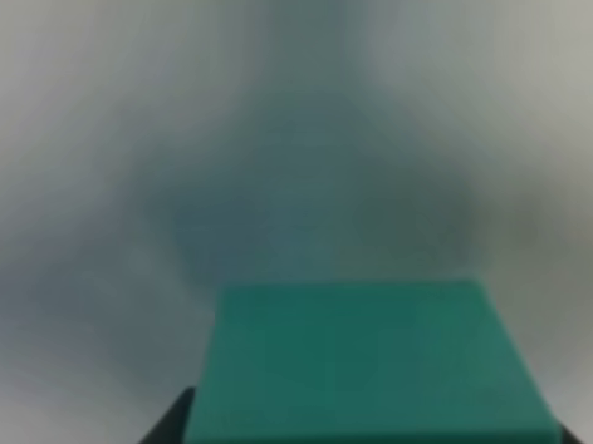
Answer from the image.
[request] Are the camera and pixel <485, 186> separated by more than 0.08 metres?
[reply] Yes
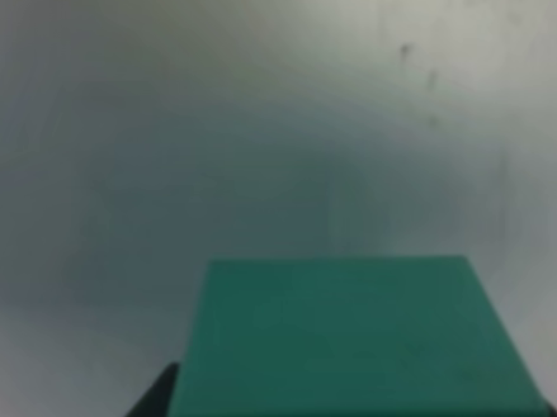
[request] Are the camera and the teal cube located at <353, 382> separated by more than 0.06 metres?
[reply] Yes
